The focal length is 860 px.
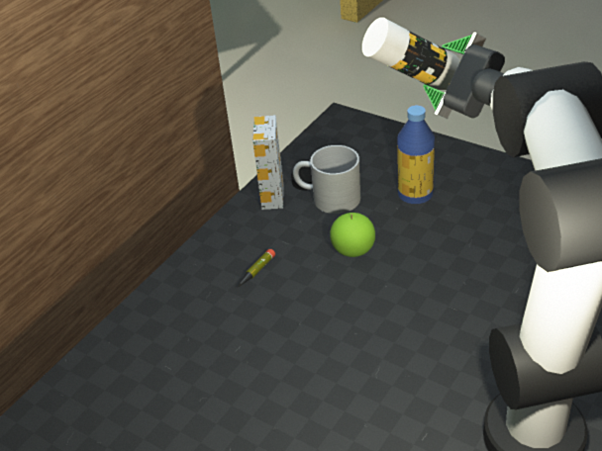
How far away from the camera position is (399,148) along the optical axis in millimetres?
1517

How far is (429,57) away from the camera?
127.9 cm

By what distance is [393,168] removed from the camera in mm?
1656

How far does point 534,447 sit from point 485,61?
52.3cm

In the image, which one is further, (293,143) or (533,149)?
(293,143)

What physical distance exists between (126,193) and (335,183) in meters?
0.550

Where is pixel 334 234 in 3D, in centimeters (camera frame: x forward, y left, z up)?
(145.0, -5.6, -1.6)

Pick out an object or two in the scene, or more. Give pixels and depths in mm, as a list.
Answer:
- bottle (416, 158): 1505 mm
- box (268, 161): 1521 mm
- marker (257, 266): 1460 mm
- mug (333, 186): 1528 mm

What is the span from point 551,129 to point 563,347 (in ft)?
0.813

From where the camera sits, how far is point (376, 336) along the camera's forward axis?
134.1 cm

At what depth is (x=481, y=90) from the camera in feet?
3.850

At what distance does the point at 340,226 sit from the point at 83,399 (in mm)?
490

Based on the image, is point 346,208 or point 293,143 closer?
point 346,208

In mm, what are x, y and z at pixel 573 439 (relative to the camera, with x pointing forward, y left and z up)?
(1136, -358, -281)

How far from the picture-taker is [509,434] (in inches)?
45.26

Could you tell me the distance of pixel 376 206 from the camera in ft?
5.172

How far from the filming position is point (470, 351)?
1.305 m

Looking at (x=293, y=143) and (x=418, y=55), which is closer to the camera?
(x=418, y=55)
